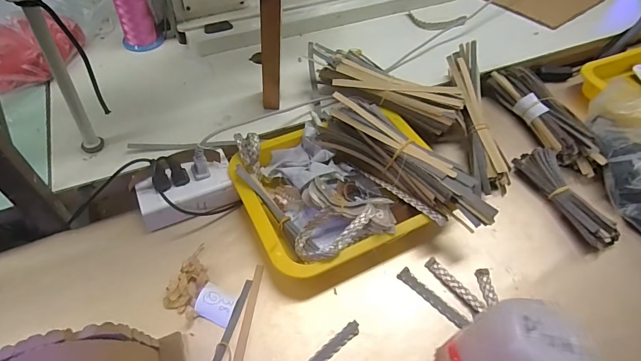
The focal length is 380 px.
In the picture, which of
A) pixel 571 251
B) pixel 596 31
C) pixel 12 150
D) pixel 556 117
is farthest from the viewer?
pixel 596 31

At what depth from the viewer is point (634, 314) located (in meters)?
0.442

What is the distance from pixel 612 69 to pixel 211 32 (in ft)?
2.184

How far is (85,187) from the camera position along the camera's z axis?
1.490 ft

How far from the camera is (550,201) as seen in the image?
1.704 ft

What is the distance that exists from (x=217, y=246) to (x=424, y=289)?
24.3cm

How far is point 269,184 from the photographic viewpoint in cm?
50.9

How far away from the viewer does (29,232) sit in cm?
43.3

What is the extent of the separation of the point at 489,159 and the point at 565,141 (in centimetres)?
11.5

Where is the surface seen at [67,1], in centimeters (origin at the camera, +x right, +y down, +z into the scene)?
(-43.9, -30.9, 62.2)

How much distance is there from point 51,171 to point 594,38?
0.882 meters

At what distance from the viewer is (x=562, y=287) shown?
0.453m

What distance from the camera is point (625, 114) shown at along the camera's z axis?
564 millimetres

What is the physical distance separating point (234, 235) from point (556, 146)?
455mm

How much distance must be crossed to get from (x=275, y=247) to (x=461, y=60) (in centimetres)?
39.6

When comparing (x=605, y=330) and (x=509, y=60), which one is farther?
(x=509, y=60)

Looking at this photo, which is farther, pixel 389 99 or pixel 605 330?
pixel 389 99

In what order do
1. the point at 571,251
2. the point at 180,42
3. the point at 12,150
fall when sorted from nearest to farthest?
the point at 12,150, the point at 571,251, the point at 180,42

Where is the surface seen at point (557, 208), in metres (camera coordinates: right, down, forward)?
(0.299, 0.036, 0.511)

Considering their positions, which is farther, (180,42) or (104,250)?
(180,42)

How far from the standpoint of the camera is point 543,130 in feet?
1.873

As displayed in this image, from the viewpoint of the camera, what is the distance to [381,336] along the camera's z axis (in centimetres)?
40.1

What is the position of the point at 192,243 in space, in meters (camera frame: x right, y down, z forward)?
(-0.158, 0.078, 0.454)
